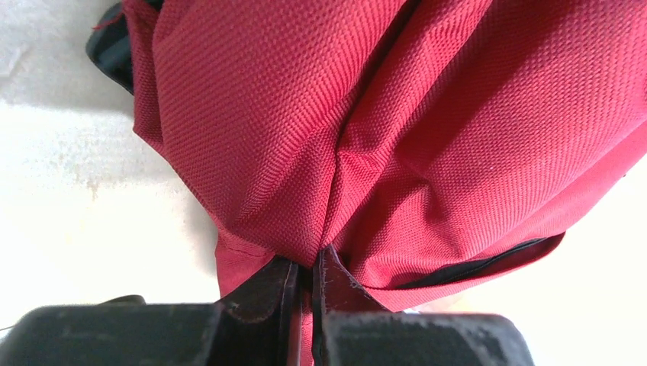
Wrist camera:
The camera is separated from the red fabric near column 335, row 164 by one hundred six millimetres.
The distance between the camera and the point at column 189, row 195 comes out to one hundred seventy millimetres.
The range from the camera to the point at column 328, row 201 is one hundred eleven millimetres.
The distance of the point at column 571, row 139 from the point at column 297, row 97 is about seventy-nine millimetres.
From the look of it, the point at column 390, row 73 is ninety-one millimetres from the camera.
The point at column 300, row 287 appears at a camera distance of ninety-six millimetres.
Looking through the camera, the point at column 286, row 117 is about eighty-six millimetres away.
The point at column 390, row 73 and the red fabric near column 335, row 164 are thirty-two millimetres apart.
